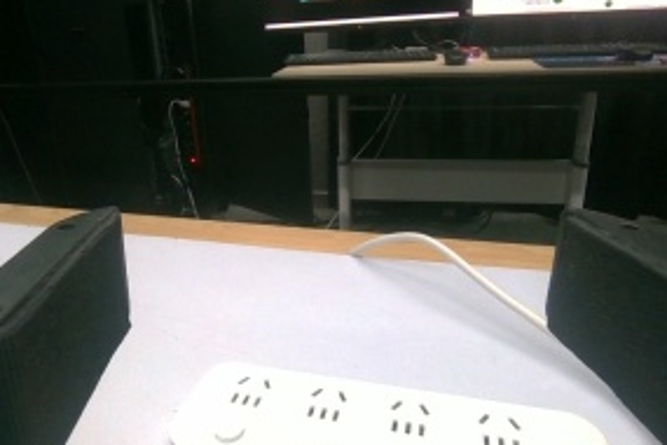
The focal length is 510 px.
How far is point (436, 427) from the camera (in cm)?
24.5
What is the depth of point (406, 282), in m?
0.444
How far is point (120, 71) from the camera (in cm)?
164.0
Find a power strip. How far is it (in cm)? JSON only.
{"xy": [394, 434], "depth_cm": 24.4}
